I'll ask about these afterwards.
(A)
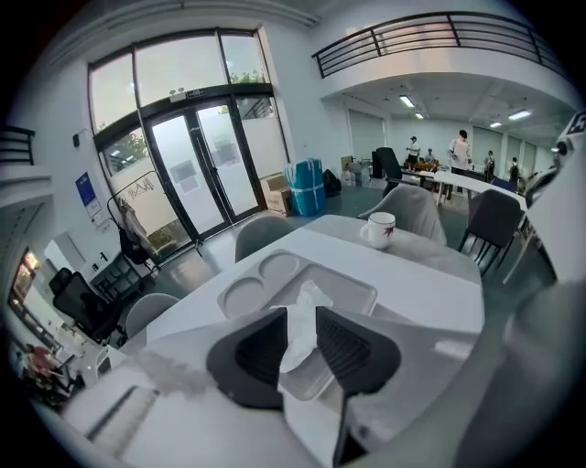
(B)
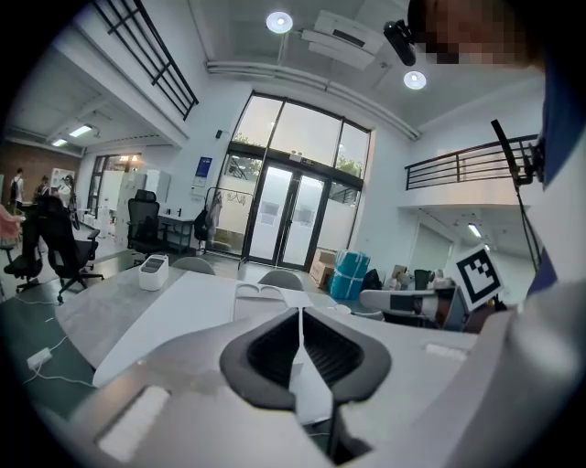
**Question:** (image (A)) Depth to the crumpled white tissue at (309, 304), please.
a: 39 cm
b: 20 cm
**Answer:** b

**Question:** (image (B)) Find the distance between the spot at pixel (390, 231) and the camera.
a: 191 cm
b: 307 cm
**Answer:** b

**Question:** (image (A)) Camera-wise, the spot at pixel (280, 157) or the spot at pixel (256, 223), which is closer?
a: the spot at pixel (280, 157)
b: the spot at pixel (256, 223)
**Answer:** b

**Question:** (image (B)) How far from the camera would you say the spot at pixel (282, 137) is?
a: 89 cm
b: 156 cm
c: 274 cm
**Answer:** c

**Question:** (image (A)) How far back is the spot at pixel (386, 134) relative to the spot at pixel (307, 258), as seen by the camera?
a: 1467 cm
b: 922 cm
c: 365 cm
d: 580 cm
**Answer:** c

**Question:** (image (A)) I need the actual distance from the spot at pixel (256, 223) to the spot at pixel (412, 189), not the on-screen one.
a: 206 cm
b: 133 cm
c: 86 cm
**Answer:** c

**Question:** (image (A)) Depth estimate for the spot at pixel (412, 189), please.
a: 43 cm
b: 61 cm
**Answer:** b

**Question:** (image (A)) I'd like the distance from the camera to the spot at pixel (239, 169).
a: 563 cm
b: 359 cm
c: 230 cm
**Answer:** c

